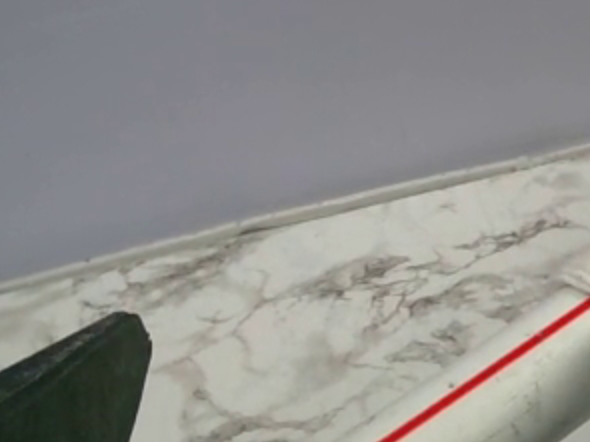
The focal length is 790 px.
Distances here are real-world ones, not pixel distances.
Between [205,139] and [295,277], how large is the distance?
138mm

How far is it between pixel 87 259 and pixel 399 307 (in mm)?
301

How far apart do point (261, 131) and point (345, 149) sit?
7.6cm

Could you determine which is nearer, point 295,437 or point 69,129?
point 295,437

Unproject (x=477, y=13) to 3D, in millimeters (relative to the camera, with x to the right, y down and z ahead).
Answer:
(142, -163, 602)

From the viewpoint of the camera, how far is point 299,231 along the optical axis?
0.718m

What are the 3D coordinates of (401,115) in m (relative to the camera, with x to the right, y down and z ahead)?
(0.092, -0.091, 0.671)

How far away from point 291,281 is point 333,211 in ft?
0.274

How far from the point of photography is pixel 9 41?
0.589 m

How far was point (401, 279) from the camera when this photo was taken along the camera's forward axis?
65.3 centimetres

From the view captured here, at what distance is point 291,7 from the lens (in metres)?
0.586

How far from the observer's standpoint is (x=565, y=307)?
14.8 centimetres

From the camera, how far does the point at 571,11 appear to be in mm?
607

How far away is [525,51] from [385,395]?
0.990ft

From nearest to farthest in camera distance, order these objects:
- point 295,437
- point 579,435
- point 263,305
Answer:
point 579,435
point 295,437
point 263,305

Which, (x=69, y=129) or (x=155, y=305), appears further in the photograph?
(x=155, y=305)

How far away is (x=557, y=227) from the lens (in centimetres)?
65.0

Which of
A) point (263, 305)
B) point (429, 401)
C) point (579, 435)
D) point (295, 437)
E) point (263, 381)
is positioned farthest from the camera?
point (263, 305)

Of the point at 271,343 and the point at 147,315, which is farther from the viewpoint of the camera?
the point at 147,315

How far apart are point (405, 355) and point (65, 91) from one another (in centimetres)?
32.8

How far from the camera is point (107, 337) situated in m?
0.137

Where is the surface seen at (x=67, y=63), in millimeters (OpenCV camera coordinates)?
(-165, -116, 607)

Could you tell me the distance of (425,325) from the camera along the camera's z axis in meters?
0.618
